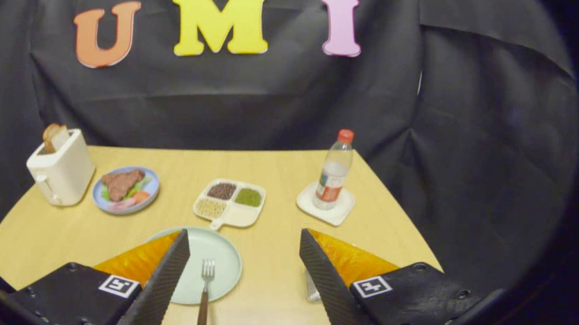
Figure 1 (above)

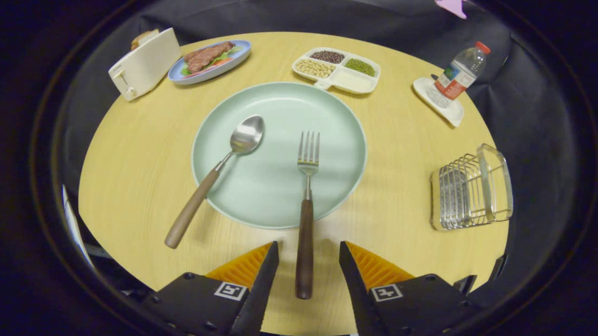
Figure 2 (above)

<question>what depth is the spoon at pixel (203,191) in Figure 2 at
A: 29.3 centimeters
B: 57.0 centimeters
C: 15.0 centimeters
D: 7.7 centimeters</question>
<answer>C</answer>
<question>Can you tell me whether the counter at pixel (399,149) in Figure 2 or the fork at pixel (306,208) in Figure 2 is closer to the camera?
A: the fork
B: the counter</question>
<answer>A</answer>
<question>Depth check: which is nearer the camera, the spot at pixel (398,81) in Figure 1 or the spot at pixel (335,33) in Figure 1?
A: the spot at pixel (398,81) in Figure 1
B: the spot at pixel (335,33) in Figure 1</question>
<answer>B</answer>
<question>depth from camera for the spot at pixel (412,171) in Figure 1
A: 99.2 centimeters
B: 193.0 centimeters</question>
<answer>A</answer>
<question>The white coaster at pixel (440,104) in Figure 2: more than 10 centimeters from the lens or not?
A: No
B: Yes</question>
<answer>B</answer>
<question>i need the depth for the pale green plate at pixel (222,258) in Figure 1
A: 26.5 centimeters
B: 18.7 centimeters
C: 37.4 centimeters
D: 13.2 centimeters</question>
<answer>C</answer>
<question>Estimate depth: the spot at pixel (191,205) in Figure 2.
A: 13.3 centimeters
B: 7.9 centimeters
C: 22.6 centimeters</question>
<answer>A</answer>
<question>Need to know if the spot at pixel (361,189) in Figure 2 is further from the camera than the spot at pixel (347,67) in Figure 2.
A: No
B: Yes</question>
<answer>A</answer>
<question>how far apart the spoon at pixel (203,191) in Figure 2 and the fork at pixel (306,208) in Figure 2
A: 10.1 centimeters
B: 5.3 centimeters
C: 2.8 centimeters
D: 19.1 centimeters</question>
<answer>A</answer>
